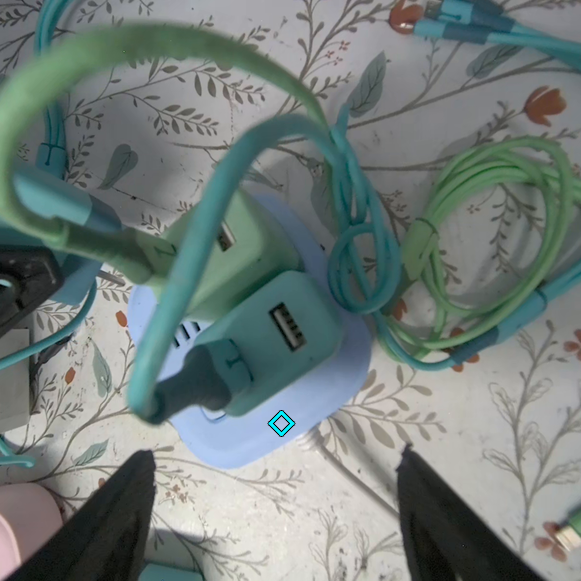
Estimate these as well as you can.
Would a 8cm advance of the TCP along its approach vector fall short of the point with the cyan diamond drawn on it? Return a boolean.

false

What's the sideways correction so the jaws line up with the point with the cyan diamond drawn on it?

Close to 0.3cm to the right.

